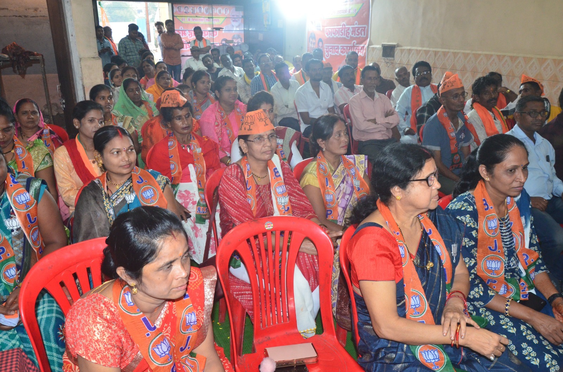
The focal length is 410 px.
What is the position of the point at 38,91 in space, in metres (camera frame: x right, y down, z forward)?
(-3.81, -1.49, 6.45)

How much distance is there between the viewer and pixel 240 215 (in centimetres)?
253

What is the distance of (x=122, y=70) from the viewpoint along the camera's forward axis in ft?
19.8

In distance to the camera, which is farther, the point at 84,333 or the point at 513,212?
the point at 513,212

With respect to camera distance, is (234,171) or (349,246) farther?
(234,171)

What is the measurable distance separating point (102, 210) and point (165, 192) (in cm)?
41

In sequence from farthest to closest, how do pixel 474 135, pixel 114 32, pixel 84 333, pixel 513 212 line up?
pixel 114 32
pixel 474 135
pixel 513 212
pixel 84 333

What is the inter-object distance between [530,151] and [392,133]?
2.00 metres

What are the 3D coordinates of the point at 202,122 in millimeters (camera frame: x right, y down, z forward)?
(-871, -702, 4535)

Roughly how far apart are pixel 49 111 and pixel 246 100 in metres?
3.17

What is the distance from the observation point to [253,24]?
13.6 meters

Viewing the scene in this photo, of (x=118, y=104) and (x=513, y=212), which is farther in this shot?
(x=118, y=104)

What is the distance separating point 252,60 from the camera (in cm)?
895

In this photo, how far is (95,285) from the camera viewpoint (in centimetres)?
182

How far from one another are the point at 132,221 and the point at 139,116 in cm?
430

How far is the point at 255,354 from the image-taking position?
187cm

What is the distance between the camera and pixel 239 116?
4660mm

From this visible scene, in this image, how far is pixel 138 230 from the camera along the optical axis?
1279 millimetres

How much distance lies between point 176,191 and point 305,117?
2.66 metres

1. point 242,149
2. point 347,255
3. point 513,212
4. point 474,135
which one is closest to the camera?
point 347,255

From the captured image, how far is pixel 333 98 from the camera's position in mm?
6137

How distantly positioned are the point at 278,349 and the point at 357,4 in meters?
9.41

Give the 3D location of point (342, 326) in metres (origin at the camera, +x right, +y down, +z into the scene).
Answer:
(0.34, 0.78, 2.28)
